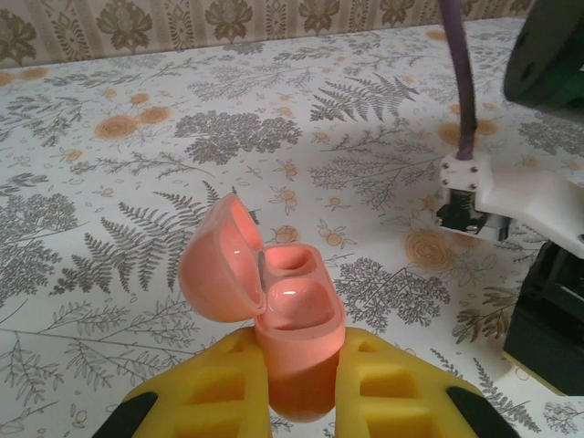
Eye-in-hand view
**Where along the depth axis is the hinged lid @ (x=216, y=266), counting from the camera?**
~7.1 cm

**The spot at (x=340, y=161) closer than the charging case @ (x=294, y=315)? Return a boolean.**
false

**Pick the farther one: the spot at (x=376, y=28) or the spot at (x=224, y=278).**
the spot at (x=376, y=28)

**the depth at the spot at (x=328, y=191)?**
~32.7 cm

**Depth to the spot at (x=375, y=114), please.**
~41.1 cm

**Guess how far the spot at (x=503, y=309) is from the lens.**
~25.9 cm

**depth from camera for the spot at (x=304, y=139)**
~37.4 cm

